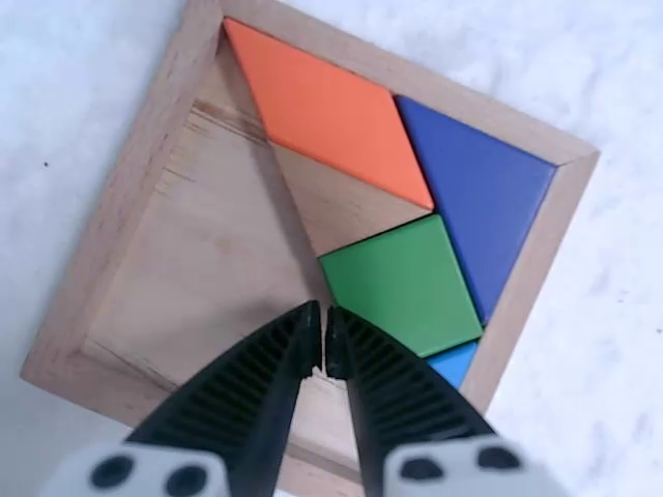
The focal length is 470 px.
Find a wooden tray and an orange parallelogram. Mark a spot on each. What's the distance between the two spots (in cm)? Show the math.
Wooden tray: pixel (124, 198), depth ≈ 13.0 cm
Orange parallelogram: pixel (325, 109), depth ≈ 12.7 cm
Difference across the image ≈ 6.0 cm
Depth difference = 13.0 − 12.7 = 0.3 cm
Total distance = √(difference across the image² + depth difference²) = √(6.0² + 0.3²) = 6.0 cm
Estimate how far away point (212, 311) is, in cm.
13.5
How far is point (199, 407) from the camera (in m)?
0.089
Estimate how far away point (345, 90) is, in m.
0.127
